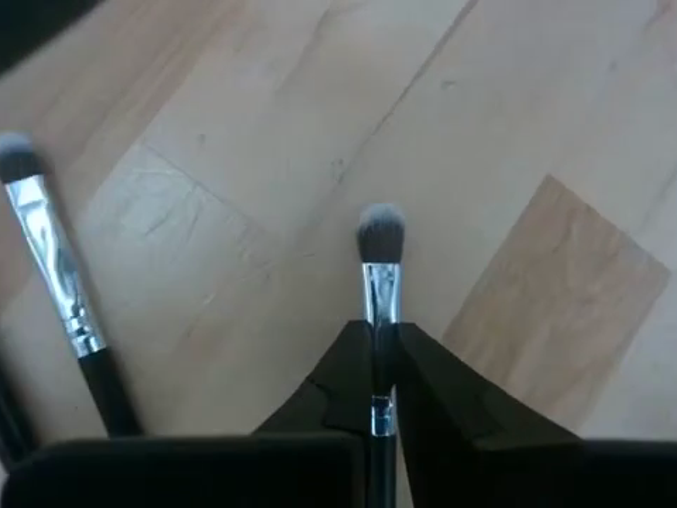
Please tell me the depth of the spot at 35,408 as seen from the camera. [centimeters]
9.7 centimeters

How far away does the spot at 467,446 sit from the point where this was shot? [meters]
0.057 meters

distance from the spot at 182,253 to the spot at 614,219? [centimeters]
10.7 centimeters

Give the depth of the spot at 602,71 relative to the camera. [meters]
0.116 meters

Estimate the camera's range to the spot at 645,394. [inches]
4.6 inches

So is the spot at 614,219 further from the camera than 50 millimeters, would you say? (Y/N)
Y

